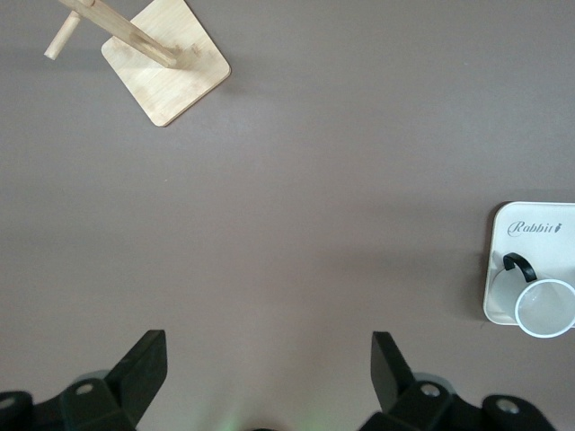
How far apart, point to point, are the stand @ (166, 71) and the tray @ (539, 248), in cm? 70.1 centimeters.
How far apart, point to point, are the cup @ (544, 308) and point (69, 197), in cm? 85.5 centimeters.
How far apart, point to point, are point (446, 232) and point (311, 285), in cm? 25.5 centimeters.
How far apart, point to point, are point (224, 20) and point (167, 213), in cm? 33.9 centimeters.
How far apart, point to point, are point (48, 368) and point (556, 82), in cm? 105.6 centimeters.
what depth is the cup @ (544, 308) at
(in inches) 22.9 inches.
